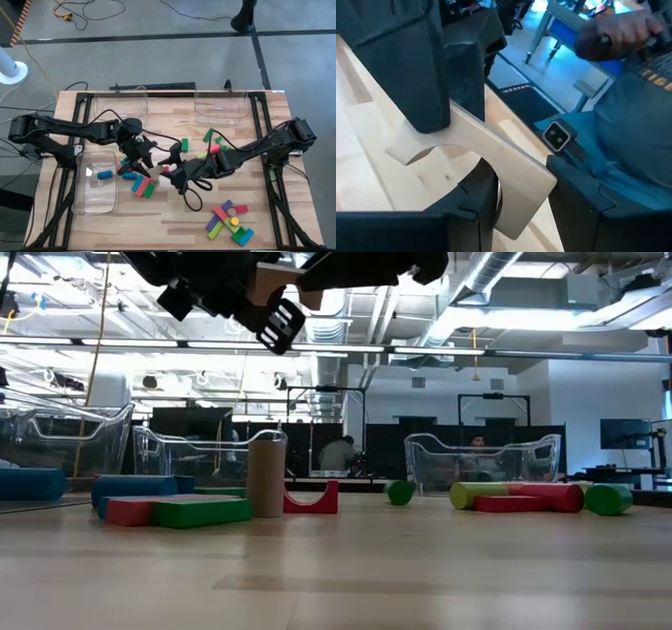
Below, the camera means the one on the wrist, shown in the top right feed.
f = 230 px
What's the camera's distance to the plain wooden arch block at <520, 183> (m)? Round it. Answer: Looks like 0.08 meters.
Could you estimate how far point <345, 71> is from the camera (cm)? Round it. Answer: Its depth is about 39 centimeters.
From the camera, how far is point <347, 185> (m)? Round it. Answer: I'd estimate 0.26 meters.
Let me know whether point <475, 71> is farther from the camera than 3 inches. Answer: Yes
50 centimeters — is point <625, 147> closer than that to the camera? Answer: No
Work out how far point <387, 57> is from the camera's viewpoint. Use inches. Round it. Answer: Point <387, 57> sits about 3 inches away.
